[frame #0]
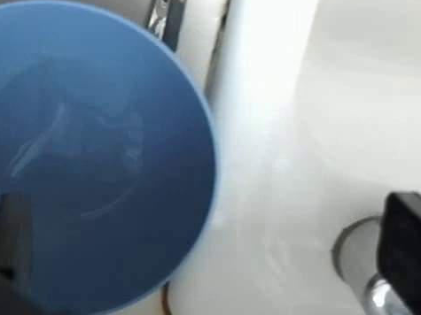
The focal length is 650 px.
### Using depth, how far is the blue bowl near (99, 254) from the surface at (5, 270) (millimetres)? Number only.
253

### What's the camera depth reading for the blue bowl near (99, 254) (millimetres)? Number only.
369

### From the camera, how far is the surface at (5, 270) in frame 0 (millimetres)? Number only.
120

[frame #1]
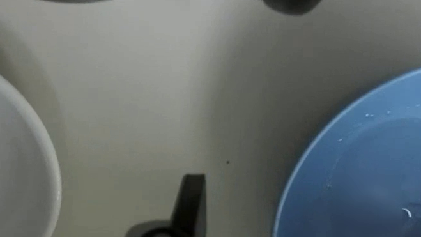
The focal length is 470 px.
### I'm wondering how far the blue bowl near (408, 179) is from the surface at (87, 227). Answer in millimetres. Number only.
189

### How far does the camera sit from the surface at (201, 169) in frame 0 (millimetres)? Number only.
339

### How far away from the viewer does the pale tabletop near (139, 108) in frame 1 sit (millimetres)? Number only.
262

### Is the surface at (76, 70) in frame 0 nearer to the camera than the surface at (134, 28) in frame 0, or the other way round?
surface at (134, 28) in frame 0

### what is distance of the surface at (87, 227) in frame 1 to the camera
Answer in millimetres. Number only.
279

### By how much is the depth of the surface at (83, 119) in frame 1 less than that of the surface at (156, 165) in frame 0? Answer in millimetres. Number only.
105

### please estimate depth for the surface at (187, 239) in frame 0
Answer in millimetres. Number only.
344

